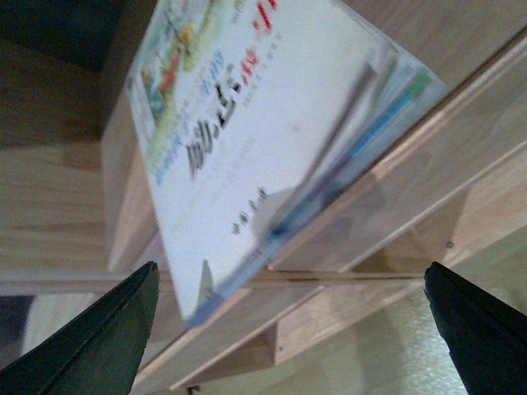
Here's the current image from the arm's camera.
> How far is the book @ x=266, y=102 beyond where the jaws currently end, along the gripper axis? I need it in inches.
around 1.9 in
